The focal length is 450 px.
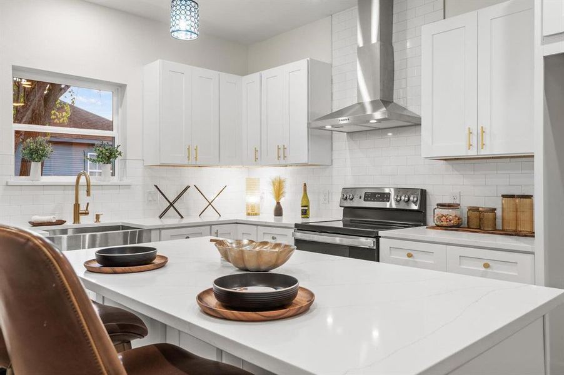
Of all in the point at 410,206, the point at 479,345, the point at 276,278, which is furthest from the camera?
the point at 410,206

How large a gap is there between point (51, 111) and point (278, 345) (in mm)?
3976

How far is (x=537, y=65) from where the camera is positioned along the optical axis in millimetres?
2451

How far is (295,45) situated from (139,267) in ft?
12.8

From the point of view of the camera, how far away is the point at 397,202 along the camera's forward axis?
3.92 metres

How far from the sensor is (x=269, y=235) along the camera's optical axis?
4.27 m

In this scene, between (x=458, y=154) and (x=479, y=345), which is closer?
(x=479, y=345)

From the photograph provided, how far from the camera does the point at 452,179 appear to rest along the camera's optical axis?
11.9 ft

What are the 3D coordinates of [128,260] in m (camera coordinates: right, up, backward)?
(-0.60, -0.28, -1.73)

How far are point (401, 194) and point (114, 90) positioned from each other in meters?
3.01

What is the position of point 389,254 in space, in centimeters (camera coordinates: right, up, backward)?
(77, -48, -320)

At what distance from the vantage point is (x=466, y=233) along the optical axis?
3100 mm

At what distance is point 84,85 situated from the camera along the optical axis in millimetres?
4332

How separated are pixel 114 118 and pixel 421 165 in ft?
9.93

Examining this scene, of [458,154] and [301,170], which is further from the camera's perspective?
[301,170]

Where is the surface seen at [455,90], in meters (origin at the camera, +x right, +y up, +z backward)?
(1.25, 0.70, -3.21)

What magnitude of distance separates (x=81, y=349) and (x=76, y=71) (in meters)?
3.99

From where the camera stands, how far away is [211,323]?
1069 millimetres

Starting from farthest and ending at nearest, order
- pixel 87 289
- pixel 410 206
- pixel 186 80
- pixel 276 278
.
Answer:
pixel 186 80 → pixel 410 206 → pixel 87 289 → pixel 276 278

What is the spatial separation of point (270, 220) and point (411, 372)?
11.6ft

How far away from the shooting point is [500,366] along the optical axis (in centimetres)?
109

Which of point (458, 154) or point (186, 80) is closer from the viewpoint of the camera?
point (458, 154)

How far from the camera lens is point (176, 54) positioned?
489 centimetres
